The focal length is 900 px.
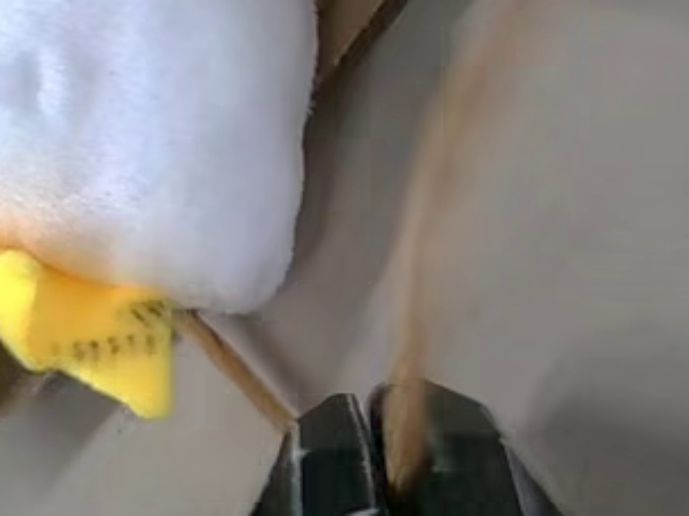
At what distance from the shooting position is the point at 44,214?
0.382 ft

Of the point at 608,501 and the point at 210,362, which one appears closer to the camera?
the point at 608,501

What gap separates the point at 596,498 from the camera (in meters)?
0.10

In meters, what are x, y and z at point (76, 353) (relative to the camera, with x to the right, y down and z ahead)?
(-0.035, 0.013, 0.116)

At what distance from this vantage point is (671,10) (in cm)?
12.1

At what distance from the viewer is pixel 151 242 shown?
117 mm

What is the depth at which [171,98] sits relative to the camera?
0.12 meters

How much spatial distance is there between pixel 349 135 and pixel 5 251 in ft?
0.19

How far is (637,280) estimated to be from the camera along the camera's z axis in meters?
0.11

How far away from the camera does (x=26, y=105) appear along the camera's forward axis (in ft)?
0.39

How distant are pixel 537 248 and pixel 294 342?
41mm

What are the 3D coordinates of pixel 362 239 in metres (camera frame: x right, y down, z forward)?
(0.003, -0.003, 0.138)

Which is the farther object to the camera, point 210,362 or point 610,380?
point 210,362

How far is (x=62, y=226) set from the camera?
117mm

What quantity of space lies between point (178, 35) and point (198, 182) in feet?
0.07

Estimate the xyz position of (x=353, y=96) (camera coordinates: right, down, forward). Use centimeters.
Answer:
(0.1, -2.6, 15.0)

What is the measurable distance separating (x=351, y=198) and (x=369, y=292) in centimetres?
1.7

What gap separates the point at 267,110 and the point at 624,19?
0.05m

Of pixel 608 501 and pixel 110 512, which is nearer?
pixel 608 501

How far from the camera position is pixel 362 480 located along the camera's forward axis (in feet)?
0.24
